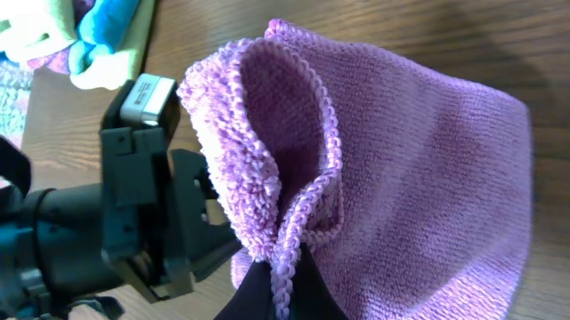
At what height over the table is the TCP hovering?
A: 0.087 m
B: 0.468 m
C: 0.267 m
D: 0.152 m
A: 0.087 m
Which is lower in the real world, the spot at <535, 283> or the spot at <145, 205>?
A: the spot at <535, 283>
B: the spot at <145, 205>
A: the spot at <535, 283>
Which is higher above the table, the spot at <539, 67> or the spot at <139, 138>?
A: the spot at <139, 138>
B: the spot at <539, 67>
A: the spot at <139, 138>
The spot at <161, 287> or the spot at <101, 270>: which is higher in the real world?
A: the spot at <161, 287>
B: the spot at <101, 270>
B: the spot at <101, 270>
